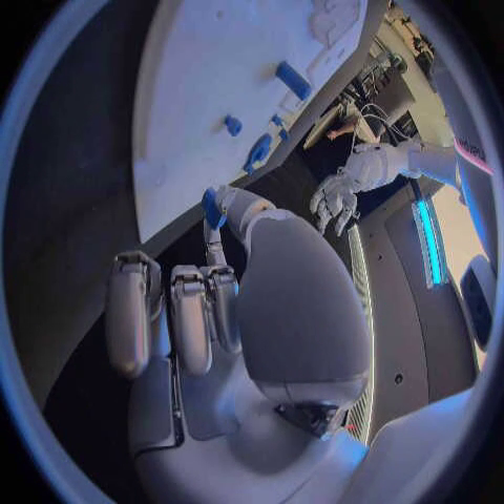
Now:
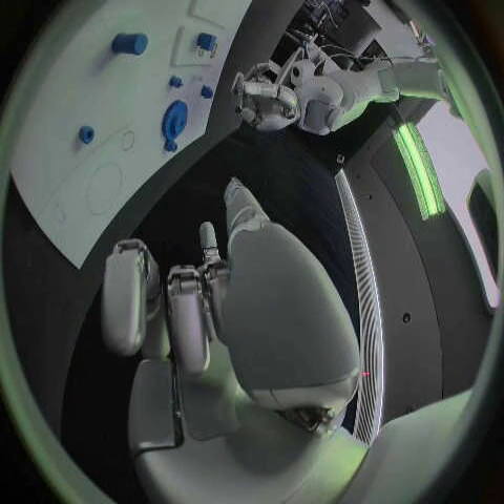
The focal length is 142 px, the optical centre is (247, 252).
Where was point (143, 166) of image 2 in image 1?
[225, 176]
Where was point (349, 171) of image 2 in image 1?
[362, 228]
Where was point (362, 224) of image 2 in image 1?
[368, 281]
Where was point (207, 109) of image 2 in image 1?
[275, 147]
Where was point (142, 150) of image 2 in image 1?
[232, 163]
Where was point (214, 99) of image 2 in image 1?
[282, 140]
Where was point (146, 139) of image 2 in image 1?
[239, 155]
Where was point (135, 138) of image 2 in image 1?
[236, 150]
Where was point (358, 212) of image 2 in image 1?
[366, 269]
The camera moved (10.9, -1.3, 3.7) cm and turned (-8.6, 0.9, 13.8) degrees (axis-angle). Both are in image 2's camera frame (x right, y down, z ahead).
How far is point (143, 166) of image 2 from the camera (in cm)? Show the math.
Match in image 1: (225, 176)
Lens distortion: too large to triangulate
Depth ≈ 19.3 cm
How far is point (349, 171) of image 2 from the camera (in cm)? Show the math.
Match in image 1: (362, 228)
Lens distortion: too large to triangulate
Depth ≈ 191.1 cm
